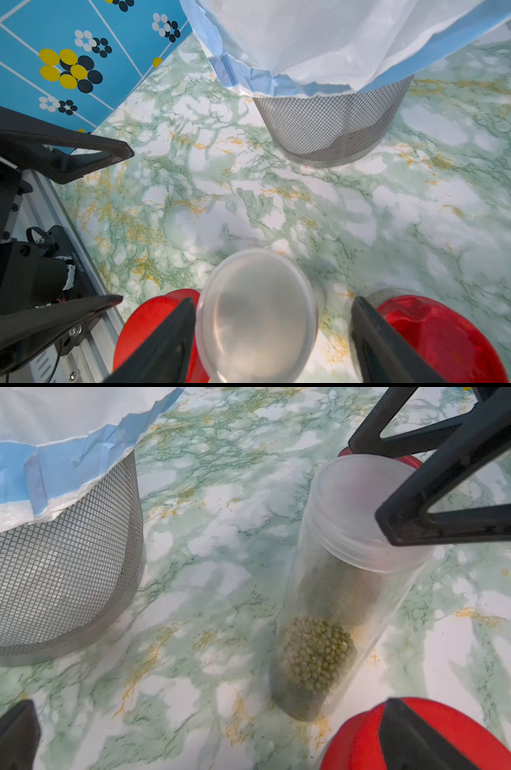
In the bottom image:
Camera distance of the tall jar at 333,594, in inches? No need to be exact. 7 in
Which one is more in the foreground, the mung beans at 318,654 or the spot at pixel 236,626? the mung beans at 318,654
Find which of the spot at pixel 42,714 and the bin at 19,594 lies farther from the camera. the spot at pixel 42,714
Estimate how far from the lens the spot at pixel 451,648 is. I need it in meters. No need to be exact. 0.33 m
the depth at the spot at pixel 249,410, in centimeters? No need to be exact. 54 cm
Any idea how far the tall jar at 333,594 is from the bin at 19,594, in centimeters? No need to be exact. 20 cm
